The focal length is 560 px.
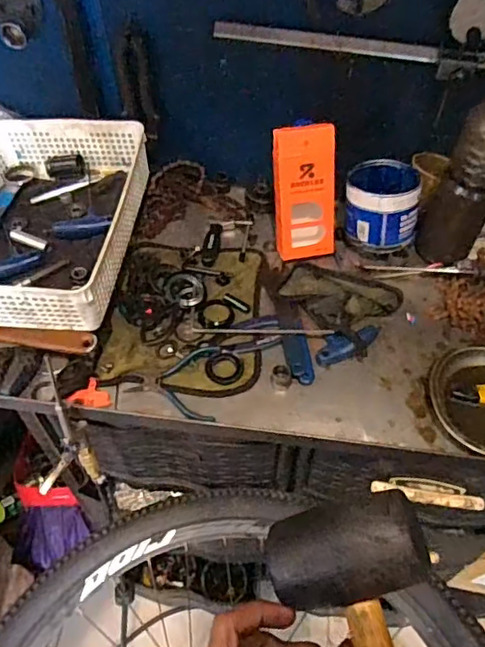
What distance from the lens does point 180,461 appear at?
2.541 feet

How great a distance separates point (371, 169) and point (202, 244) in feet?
0.87

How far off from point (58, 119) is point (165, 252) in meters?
0.25

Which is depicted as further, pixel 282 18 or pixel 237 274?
pixel 237 274

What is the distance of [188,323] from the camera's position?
735 millimetres

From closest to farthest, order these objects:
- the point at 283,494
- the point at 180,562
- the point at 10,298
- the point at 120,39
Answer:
the point at 10,298, the point at 120,39, the point at 283,494, the point at 180,562

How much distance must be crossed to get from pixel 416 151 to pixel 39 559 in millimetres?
1130

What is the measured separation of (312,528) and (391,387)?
1.003 ft

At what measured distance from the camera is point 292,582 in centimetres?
39.8

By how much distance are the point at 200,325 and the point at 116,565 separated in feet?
1.14

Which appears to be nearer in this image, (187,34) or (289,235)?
(187,34)

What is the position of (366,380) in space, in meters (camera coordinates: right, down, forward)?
(0.153, 0.070, 0.684)

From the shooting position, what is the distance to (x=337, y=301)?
29.01 inches

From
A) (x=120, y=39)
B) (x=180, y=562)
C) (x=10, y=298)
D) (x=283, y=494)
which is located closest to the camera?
(x=10, y=298)

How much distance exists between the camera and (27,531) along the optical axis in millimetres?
1264

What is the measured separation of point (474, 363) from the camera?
0.68 meters

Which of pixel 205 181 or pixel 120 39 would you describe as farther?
pixel 205 181

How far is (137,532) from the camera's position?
2.570 ft

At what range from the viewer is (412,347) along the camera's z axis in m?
0.72

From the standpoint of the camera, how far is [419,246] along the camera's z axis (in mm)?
792

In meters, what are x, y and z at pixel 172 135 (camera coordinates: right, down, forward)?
(-0.104, -0.276, 0.820)

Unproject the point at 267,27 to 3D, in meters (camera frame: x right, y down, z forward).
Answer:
(0.030, -0.356, 0.667)

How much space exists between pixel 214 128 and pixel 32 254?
1.007 feet
